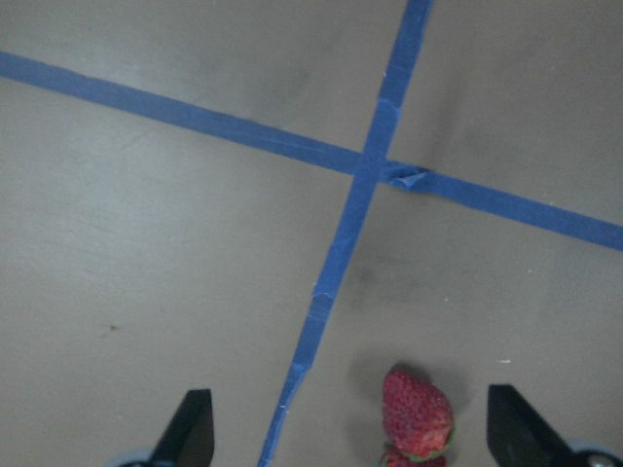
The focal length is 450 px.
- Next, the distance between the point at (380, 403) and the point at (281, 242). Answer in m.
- 0.097 metres.
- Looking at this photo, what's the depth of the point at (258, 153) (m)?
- 0.186 metres.
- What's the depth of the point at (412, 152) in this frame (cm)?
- 18.2 centimetres.
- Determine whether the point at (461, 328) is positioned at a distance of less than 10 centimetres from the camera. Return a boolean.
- False
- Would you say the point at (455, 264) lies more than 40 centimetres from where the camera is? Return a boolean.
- False
